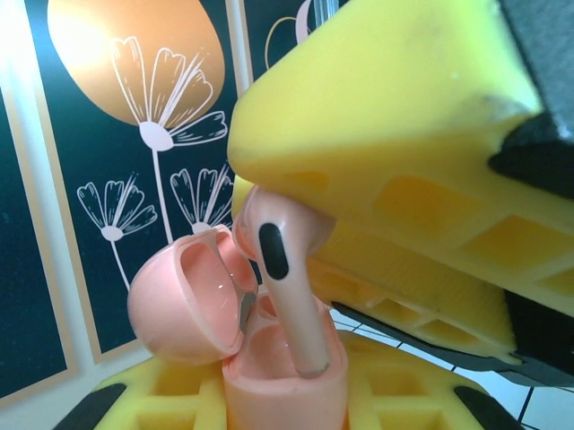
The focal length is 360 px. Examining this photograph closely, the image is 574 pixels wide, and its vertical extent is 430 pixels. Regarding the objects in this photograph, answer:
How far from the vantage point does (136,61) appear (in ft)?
1.704

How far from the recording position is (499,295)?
71mm

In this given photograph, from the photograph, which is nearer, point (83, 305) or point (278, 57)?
point (83, 305)

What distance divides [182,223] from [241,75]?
11.63 inches

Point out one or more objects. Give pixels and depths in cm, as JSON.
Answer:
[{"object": "lid", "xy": [184, 305], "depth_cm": 5.7}, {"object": "coral-pink case", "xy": [269, 363], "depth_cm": 6.4}, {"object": "matching earbud", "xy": [285, 282], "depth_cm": 4.9}]

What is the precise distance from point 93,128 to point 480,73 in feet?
1.770

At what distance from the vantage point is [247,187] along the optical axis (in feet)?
0.231

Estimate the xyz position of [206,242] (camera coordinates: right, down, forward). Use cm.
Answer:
(-1.7, 0.6, 7.8)

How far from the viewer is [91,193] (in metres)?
0.482

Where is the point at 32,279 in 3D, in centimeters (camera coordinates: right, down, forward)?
(-31.4, 7.7, 43.7)

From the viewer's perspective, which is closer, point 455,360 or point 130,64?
point 455,360

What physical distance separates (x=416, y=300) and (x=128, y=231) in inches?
20.38

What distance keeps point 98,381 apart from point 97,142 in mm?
333

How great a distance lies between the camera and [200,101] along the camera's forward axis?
59.6 centimetres

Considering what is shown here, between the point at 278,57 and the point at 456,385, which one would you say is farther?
the point at 278,57

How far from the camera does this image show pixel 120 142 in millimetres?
506

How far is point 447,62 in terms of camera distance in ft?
0.115

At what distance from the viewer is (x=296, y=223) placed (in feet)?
0.166
